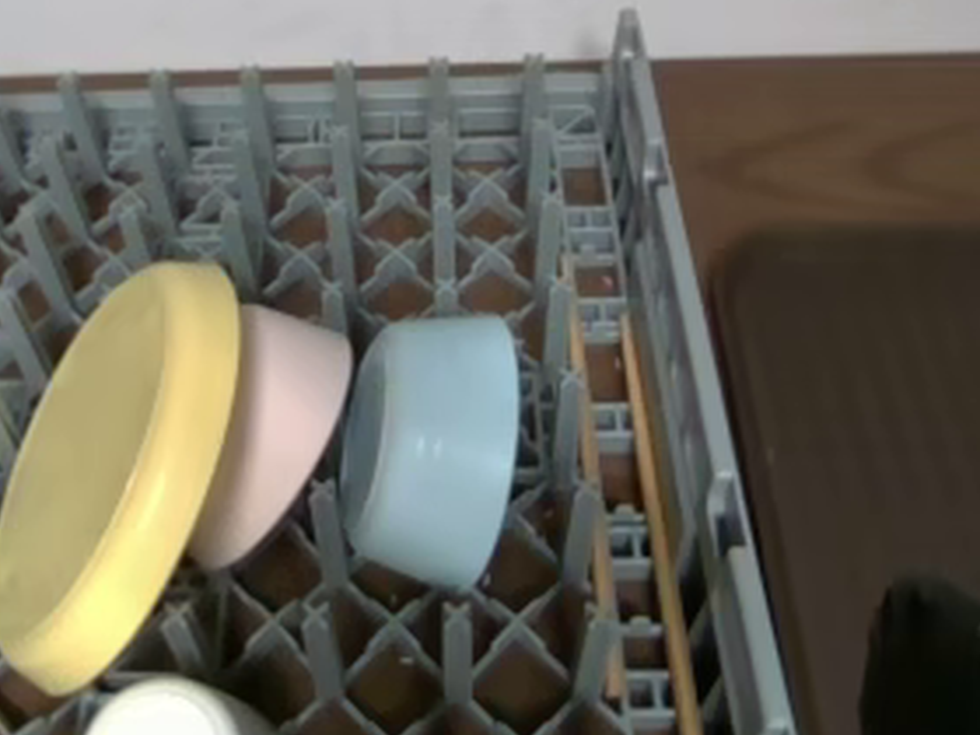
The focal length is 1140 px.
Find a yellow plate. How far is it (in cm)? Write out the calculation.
Pixel: (134, 411)
Edges: (36, 679), (190, 266)
Size in pixels = sqrt((190 - 36)^2 + (679 - 266)^2) = 441 px
True size: about 16.5 cm
Distance = focal length * true size / size in pixels = 1140 * 16.5 / 441 = 42.7 cm
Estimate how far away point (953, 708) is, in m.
0.08
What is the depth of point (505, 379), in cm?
44.2
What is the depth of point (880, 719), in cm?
9.2
